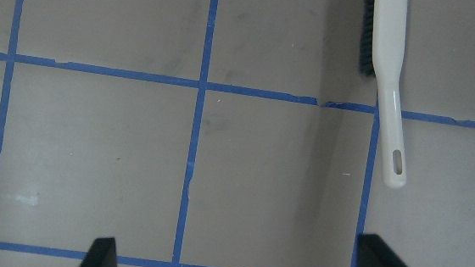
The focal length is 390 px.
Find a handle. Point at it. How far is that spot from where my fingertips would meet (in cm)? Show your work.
Where the fingertips would meet: at (235, 247), depth ≈ 16.0 cm
Handle: at (393, 151), depth ≈ 45.3 cm
Ahead = object depth − fingertip depth = 45.3 − 16.0 = 29.3 cm
Right of the fingertips ≈ 20.2 cm
Down from the fingertips ≈ -0.1 cm
Total distance = √(ahead² + right² + down²) = √(29.3² + 20.2² + (-0.1)²) = 35.6 cm
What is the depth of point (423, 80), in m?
0.531
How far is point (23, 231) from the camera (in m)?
0.501
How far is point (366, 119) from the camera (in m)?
0.527
